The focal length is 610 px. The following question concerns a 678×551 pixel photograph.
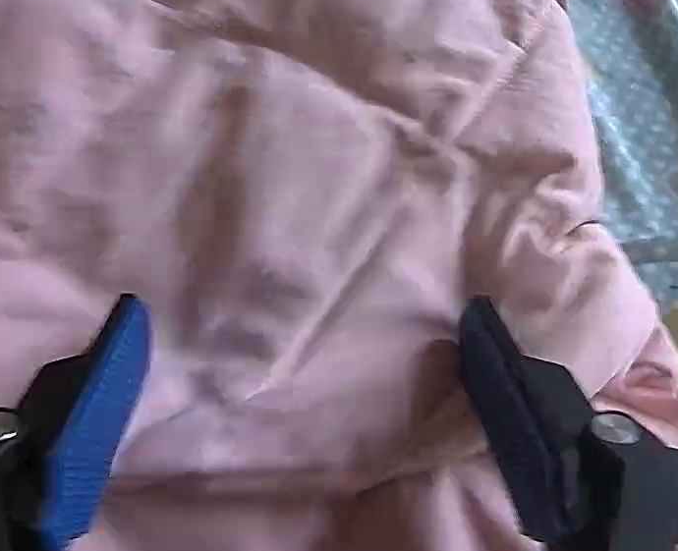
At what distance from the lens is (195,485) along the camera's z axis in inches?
4.37

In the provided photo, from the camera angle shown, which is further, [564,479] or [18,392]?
[18,392]

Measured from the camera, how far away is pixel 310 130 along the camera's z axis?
0.12 meters

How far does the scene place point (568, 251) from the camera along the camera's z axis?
0.12 m

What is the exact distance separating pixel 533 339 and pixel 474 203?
0.096ft

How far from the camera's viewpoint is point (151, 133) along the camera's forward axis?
0.12 m

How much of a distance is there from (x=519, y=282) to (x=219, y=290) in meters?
0.06

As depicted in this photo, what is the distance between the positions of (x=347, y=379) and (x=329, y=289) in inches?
0.67

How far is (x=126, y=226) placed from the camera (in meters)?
0.12

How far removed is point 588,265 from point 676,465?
2.16 inches

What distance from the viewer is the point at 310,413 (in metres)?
0.11

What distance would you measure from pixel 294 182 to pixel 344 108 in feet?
0.07

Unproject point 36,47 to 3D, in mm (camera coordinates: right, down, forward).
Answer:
(-79, -57, 135)

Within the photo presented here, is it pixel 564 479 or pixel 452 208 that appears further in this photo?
pixel 452 208

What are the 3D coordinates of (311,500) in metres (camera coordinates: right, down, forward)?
(-0.005, 0.044, 0.113)

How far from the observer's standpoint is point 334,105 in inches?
4.88

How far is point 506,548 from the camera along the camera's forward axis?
99mm

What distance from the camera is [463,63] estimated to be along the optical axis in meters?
0.13

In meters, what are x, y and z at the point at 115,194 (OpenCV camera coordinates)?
(-0.047, -0.016, 0.120)

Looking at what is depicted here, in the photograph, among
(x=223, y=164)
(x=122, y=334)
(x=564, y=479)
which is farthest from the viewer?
(x=223, y=164)

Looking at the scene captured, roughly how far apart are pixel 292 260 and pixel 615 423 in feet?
0.21

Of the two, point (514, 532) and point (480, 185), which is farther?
point (480, 185)

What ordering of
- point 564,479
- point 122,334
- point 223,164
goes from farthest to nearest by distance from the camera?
point 223,164, point 122,334, point 564,479
